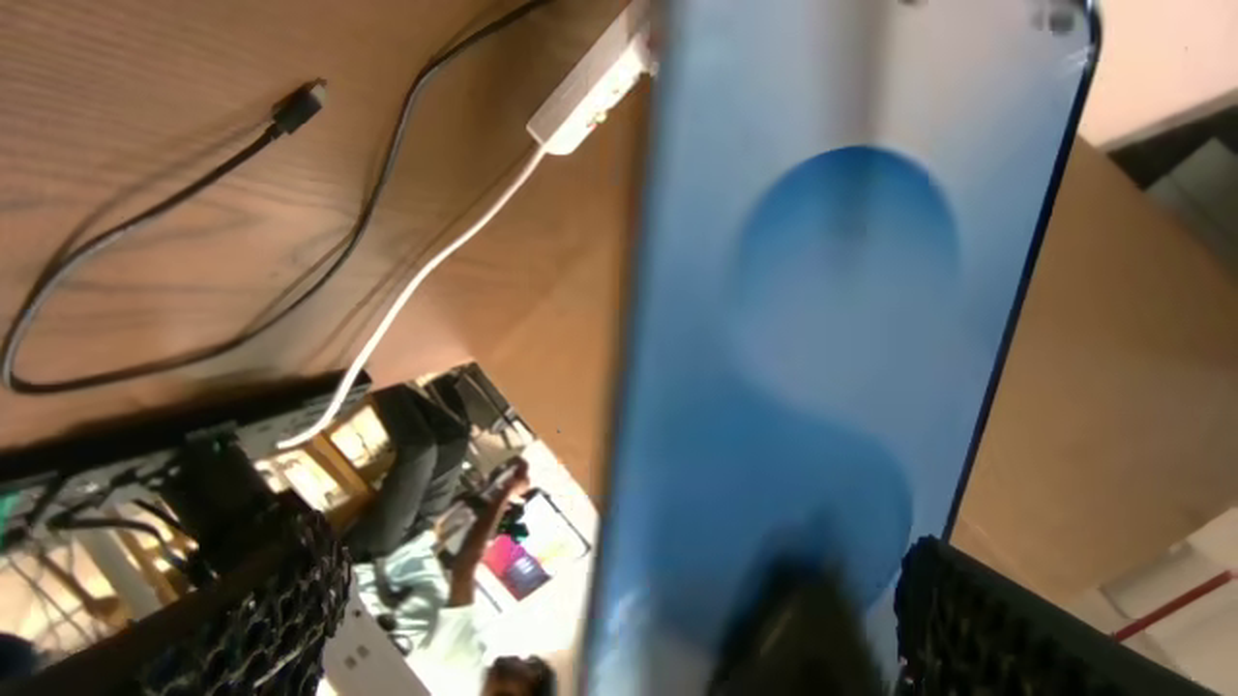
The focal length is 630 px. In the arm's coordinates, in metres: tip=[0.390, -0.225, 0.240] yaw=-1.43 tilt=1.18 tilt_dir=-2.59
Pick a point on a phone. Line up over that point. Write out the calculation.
Phone: pixel (865, 118)
Where the gripper would land: above the image
Offset right in the image ≈ 0.073 m
Offset up in the image ≈ 0.009 m, ignoring height (the point only appears below the landing spot because of the viewpoint)
Image right, in the arm's axes = (cos(yaw), sin(yaw)) = (cos(-1.43), sin(-1.43)) = (0.140, -0.990)
Image up, in the arm's axes = (-sin(yaw), cos(yaw)) = (0.990, 0.140)
Move = offset right * image right + offset up * image up = 0.073 * (0.140, -0.990) + 0.009 * (0.990, 0.140) = (0.019, -0.071) m
New position = tip + move = (0.390, -0.225) + (0.019, -0.071) = (0.409, -0.296) m
Distance to move = sqrt(0.019^2 + (-0.071)^2) = 0.073 m
Lined up to begin with (within 0.02 m)? 0.073 >= 0.02, so no
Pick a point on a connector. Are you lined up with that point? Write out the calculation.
Connector: pixel (302, 103)
Where the gripper would land: above the image
Offset right in the image ≈ 0.006 m
Offset up in the image ≈ -0.202 m
Image right, in the arm's axes = (cos(yaw), sin(yaw)) = (cos(-1.43), sin(-1.43)) = (0.140, -0.990)
Image up, in the arm's axes = (-sin(yaw), cos(yaw)) = (0.990, 0.140)
Move = offset right * image right + offset up * image up = 0.006 * (0.140, -0.990) + (-0.202) * (0.990, 0.140) = (-0.199, -0.034) m
New position = tip + move = (0.390, -0.225) + (-0.199, -0.034) = (0.191, -0.259) m
Distance to move = sqrt((-0.199)^2 + (-0.034)^2) = 0.202 m
Lined up (within 0.02 m)? 0.202 >= 0.02, so no
